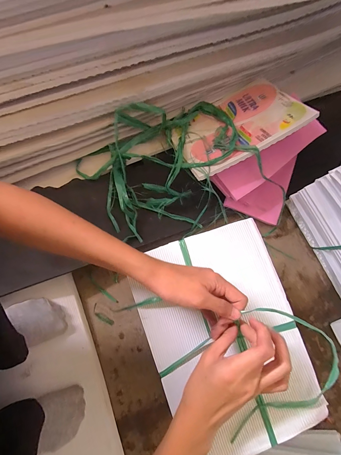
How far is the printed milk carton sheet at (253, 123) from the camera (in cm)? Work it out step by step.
Edge pixels: (185, 159), (297, 100)
Physical size ≈ 28.3 cm
Apparent size = √((297 − 185)² + (159 − 100)²) = 127 px
Focal length ≈ 250 px
Distance = focal length × physical size ÷ apparent size = 250 × 28.3 ÷ 127 = 55.7 cm
